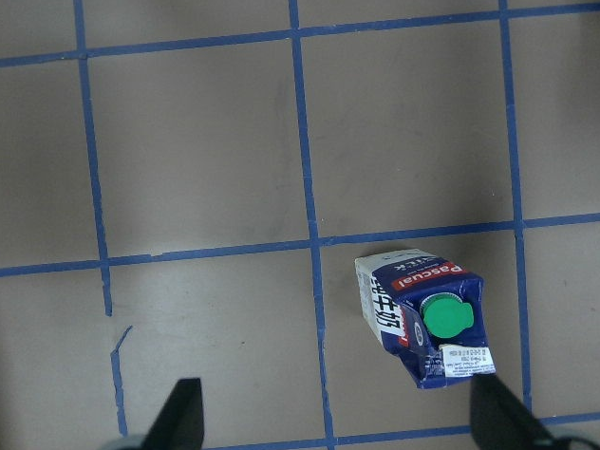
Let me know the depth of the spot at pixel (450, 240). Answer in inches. around 20 inches
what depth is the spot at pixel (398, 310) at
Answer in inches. around 14 inches
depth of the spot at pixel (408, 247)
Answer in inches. around 20 inches
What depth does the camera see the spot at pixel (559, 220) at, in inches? around 20 inches
